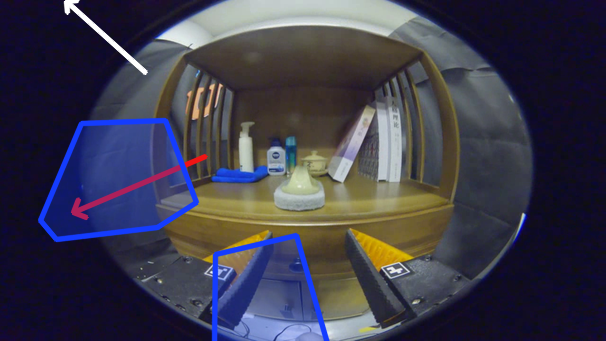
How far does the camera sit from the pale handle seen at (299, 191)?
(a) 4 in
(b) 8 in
(b)
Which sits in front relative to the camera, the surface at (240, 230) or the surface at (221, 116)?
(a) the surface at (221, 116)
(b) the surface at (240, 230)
(b)
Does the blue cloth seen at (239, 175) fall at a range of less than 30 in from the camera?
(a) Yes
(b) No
(a)
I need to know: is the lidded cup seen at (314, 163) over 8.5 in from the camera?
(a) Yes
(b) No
(a)
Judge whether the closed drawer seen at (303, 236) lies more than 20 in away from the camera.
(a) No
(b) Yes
(a)
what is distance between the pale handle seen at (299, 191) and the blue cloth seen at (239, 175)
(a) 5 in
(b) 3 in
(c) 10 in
(c)
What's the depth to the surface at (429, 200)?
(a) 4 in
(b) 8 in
(b)
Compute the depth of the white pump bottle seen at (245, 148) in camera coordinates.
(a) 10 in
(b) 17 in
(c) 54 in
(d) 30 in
(b)
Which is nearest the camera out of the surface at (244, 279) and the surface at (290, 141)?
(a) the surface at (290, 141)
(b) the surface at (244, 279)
(b)
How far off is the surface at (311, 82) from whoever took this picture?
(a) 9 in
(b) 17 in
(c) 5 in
(b)
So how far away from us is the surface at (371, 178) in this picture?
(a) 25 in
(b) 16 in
(b)
